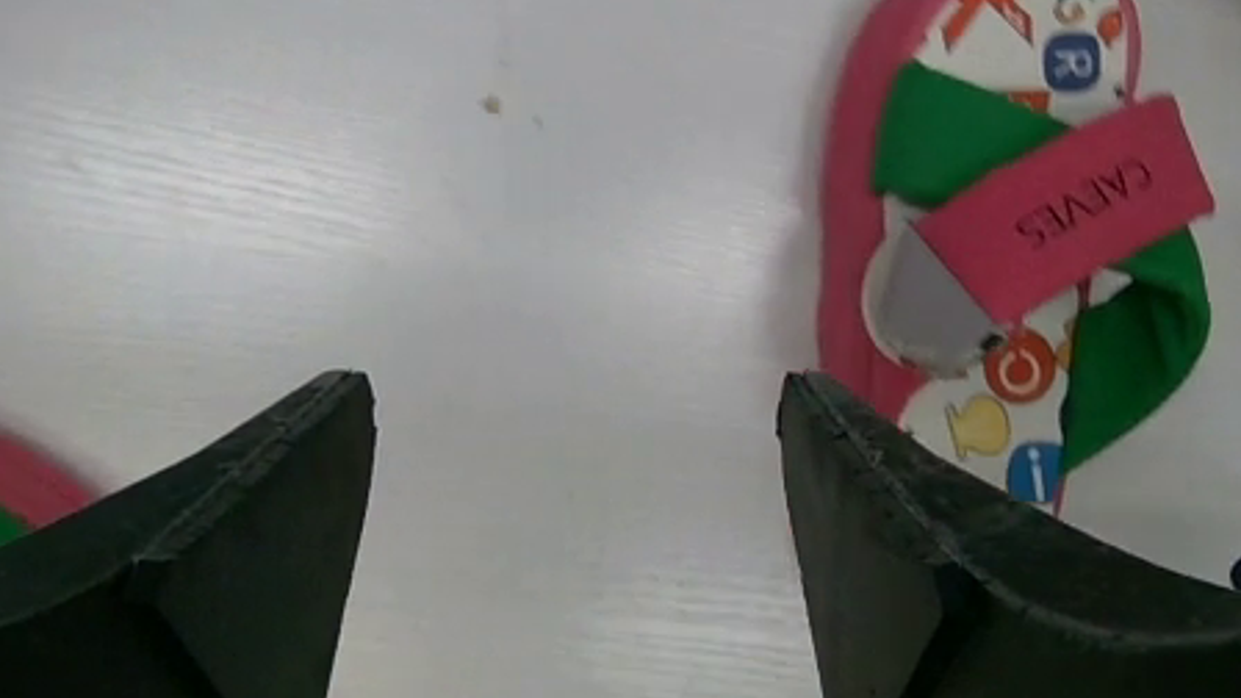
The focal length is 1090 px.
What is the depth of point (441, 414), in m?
0.36
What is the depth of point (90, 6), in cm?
34.1
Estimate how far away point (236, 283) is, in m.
0.35
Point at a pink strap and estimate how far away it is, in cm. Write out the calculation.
Pixel: (1117, 181)
Opposite edges: (1037, 150), (1104, 268)
Size in the image = √((1104 - 1037)² + (268 - 150)²) = 136 px
True size ≈ 4.0 cm
Distance = focal length · true size / size in the image = 1090 · 4.0 / 136 = 32.1 cm
